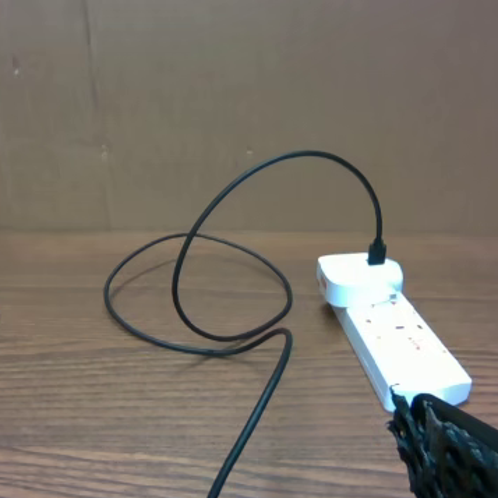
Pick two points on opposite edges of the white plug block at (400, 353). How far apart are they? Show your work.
Actual size ≈ 6.4 cm
Endpoints: (366, 371), (435, 335)
Size in the image = √((435 - 366)² + (371 - 335)²) = 78 px
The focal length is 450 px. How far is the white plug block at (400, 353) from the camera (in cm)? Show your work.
Depth = focal length × actual size / size in the image = 450 × 6.4 / 78 = 36.9 cm
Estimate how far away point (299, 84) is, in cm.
53.5
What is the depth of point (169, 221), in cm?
63.0
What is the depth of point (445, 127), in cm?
53.9
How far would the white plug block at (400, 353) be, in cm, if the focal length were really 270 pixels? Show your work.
Depth = focal length × actual size / size in the image = 270 × 6.4 / 78 = 22.2 cm
